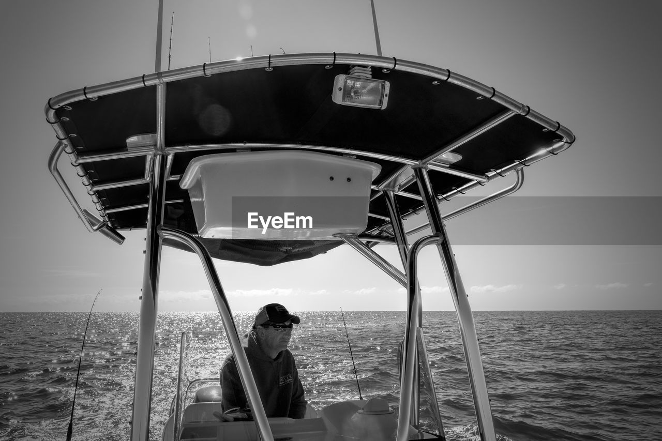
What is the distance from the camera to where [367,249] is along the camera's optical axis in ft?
10.1

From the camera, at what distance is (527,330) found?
48094 millimetres

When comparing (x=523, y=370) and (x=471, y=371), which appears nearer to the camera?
(x=471, y=371)

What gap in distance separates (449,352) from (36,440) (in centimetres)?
1623

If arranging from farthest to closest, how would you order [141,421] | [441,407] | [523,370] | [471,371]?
[523,370]
[441,407]
[471,371]
[141,421]

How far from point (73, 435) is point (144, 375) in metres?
11.4

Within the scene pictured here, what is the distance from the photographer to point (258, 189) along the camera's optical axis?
238 cm

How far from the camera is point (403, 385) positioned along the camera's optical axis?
219 cm

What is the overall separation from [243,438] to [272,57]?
1.61 meters

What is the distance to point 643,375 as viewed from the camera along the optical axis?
22078mm

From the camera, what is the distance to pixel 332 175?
2514mm

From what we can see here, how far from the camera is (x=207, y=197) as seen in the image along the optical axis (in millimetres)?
2402

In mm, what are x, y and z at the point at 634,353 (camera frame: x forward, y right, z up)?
(29781, 20100, -8827)

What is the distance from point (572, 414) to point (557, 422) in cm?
140

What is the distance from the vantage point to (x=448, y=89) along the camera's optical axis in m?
2.05

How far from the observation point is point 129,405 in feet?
44.0

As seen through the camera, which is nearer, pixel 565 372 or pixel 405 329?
pixel 405 329

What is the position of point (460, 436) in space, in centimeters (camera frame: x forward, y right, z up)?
(970, 279, -465)

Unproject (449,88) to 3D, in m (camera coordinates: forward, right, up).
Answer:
(2.04, 0.54, 0.60)

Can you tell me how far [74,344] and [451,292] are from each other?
128 ft

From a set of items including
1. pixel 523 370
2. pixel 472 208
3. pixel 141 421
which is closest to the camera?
pixel 141 421

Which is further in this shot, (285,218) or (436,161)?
(436,161)

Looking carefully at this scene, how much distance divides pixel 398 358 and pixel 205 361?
1359 millimetres
